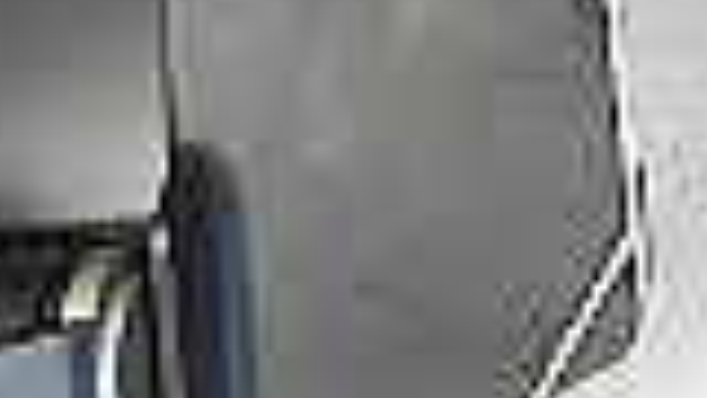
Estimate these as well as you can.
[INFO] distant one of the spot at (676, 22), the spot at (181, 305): the spot at (676, 22)
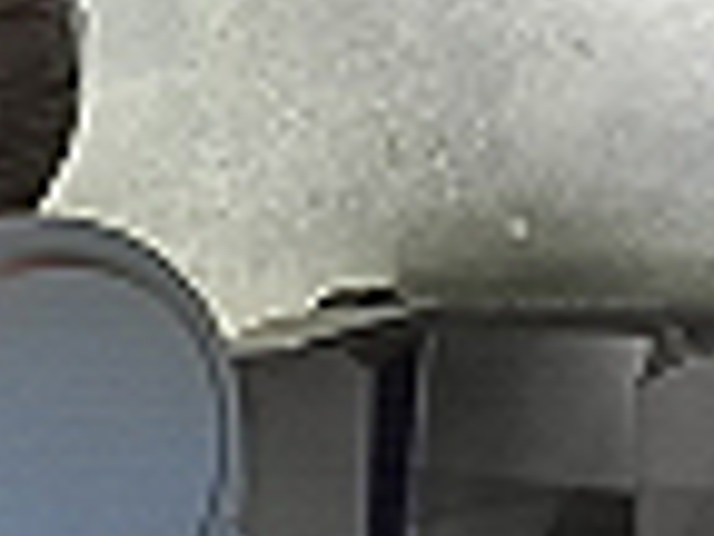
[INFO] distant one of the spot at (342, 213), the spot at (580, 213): the spot at (342, 213)
